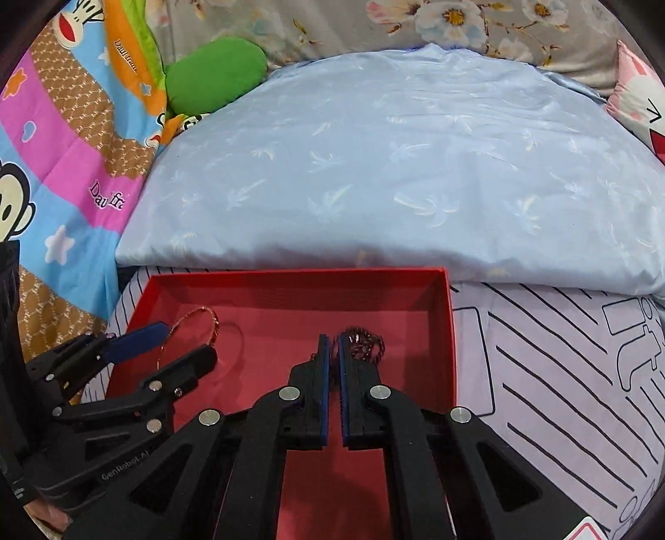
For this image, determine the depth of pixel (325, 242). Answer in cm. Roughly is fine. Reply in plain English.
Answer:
The scene depth at pixel (325, 242) is 18 cm.
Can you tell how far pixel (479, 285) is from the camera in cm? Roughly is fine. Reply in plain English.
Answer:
The depth of pixel (479, 285) is 17 cm.
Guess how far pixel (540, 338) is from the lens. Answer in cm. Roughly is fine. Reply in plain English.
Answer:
Looking through the camera, pixel (540, 338) is about 13 cm away.
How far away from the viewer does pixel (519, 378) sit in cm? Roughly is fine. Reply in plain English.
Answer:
In camera coordinates, pixel (519, 378) has a depth of 12 cm.
